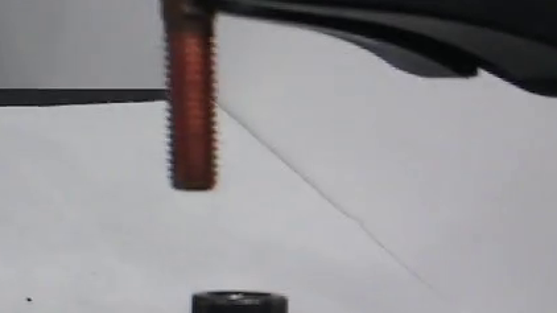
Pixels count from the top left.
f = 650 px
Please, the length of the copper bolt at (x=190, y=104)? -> 2.9 cm
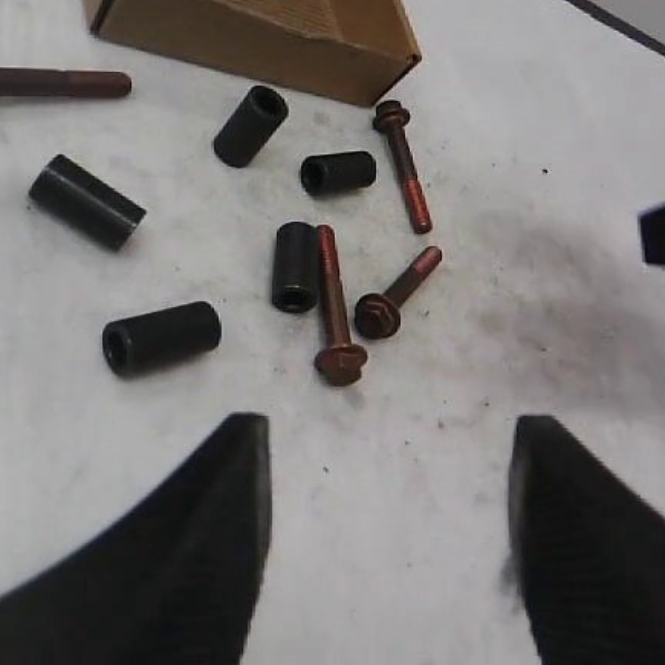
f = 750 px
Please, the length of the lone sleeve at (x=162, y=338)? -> 3.8 cm
